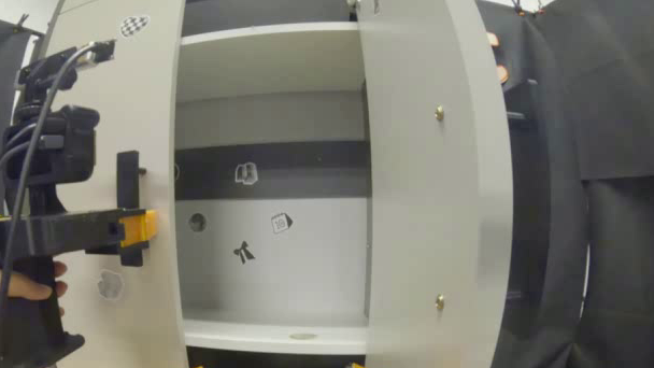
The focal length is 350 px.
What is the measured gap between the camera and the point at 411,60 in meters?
0.20

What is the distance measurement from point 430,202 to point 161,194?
0.32 meters

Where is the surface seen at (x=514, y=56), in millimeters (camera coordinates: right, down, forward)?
(689, -548, 1039)

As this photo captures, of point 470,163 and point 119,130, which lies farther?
point 119,130

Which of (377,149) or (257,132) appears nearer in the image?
(377,149)

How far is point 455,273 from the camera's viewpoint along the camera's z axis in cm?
13.6

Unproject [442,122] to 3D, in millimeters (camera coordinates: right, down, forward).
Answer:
(55, -34, 155)

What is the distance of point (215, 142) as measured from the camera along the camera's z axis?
2.271 ft

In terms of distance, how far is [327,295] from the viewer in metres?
0.66

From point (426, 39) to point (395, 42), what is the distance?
0.07 m

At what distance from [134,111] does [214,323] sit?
392 mm

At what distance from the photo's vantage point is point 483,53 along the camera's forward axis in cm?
12.2

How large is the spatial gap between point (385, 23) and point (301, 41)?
0.22m

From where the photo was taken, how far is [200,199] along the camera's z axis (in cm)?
68.6

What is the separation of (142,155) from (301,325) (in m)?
0.38

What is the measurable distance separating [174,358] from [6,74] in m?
1.16

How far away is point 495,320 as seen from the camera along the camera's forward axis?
11.1cm

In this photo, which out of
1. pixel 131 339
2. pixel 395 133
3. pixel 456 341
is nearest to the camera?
pixel 456 341

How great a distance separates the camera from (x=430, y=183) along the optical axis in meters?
0.18

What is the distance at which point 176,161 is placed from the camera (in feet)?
2.27

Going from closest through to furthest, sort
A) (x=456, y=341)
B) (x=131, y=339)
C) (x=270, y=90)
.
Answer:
1. (x=456, y=341)
2. (x=131, y=339)
3. (x=270, y=90)

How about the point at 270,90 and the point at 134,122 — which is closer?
the point at 134,122

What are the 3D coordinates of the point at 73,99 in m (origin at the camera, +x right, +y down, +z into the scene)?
(-0.335, -0.151, 0.369)
